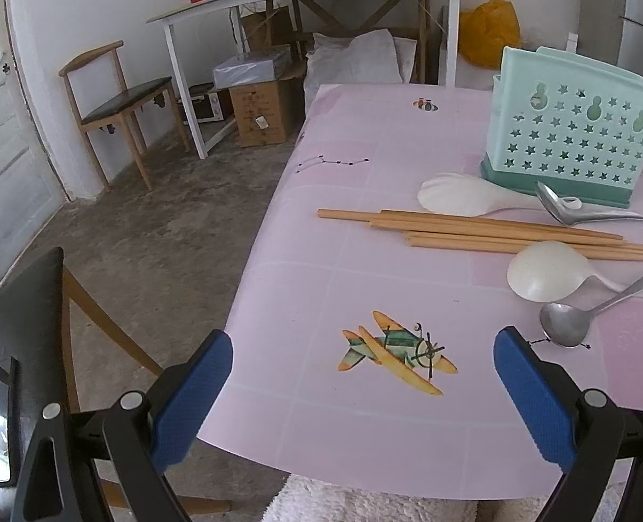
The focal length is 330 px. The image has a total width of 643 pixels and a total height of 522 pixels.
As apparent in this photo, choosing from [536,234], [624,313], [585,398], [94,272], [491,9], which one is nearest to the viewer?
[585,398]

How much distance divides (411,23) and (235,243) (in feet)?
5.161

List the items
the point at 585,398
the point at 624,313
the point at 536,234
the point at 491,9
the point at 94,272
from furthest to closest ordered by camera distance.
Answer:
the point at 491,9, the point at 94,272, the point at 536,234, the point at 624,313, the point at 585,398

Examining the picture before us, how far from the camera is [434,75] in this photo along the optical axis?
143.5cm

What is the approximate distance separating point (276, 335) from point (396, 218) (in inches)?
5.28

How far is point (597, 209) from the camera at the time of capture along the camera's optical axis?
243mm

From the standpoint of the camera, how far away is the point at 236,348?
0.205 m

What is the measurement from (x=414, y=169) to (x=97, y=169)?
5.277 ft

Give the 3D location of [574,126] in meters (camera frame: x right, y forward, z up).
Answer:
(0.227, 0.213, 0.122)

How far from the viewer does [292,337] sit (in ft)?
0.674

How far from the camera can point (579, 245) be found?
21.4cm

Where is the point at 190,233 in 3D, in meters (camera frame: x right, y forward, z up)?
(-0.458, 1.076, 0.091)

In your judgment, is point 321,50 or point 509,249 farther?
point 321,50

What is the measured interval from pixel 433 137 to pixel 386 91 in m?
0.189

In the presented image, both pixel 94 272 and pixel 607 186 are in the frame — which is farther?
pixel 94 272

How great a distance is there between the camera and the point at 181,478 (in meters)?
0.554

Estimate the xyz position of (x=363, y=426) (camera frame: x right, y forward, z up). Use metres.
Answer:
(0.020, 0.160, -0.090)

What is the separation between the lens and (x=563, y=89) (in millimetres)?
195

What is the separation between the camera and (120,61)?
4.090 ft

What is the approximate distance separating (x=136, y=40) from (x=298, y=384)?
1968mm

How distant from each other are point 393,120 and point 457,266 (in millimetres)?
270

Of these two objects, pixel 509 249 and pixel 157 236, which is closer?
pixel 509 249

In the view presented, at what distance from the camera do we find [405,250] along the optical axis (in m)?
0.244
